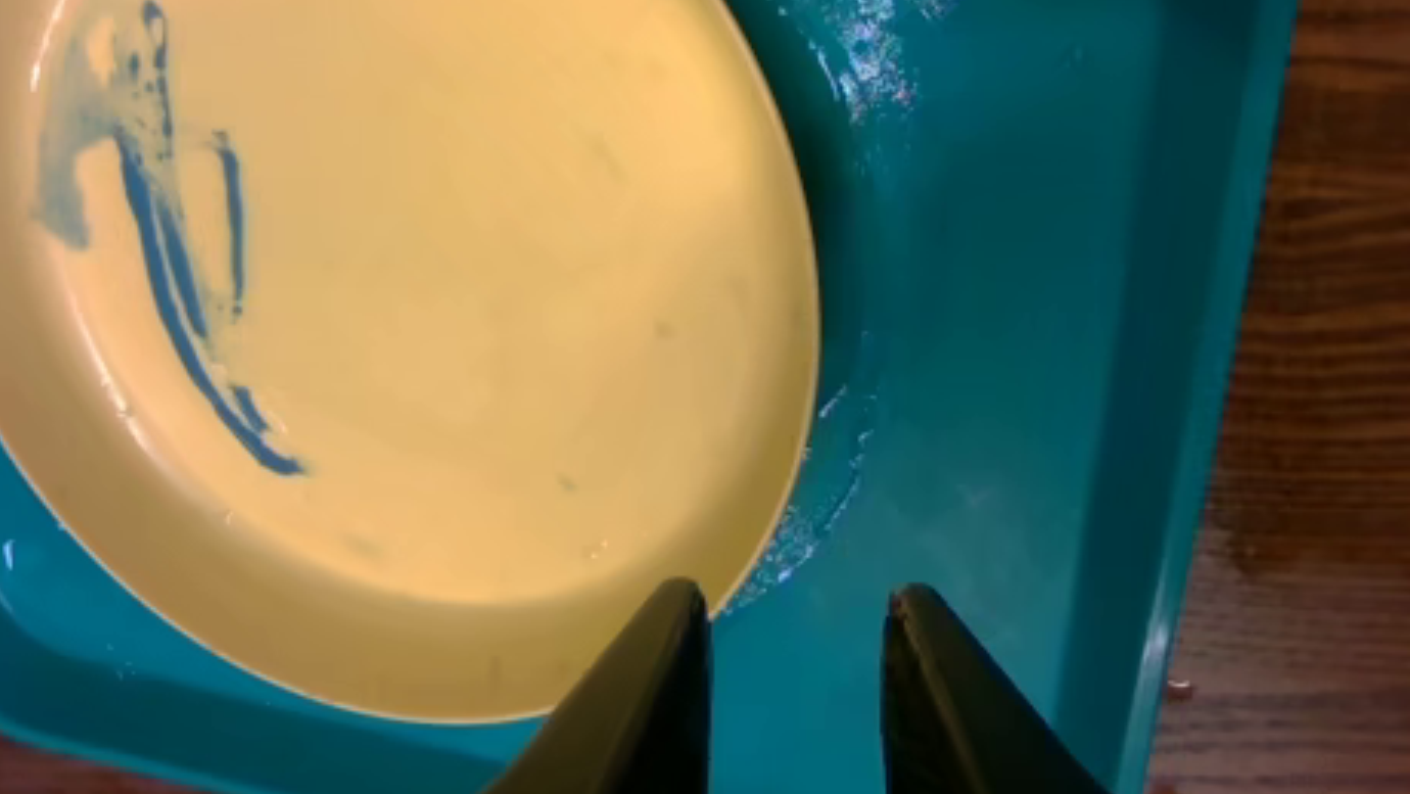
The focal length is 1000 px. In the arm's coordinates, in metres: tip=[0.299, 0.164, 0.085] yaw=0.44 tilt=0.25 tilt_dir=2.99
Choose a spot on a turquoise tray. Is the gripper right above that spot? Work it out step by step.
Turquoise tray: pixel (1049, 185)
Where the gripper would land: (898, 329)
Offset right in the image ≈ 0.024 m
Offset up in the image ≈ 0.027 m
Image right, in the arm's axes = (cos(yaw), sin(yaw)) = (cos(0.44), sin(0.44)) = (0.905, 0.426)
Image up, in the arm's axes = (-sin(yaw), cos(yaw)) = (-0.426, 0.905)
Move = offset right · image right + offset up · image up = 0.024 · (0.905, 0.426) + 0.027 · (-0.426, 0.905) = (0.010, 0.035) m
Target = tip + move = (0.299, 0.164) + (0.010, 0.035) = (0.309, 0.199) m
Distance to move = √(0.010² + 0.035²) = 0.036 m
Lined up (within 0.02 m)? 0.036 ≥ 0.02, so no
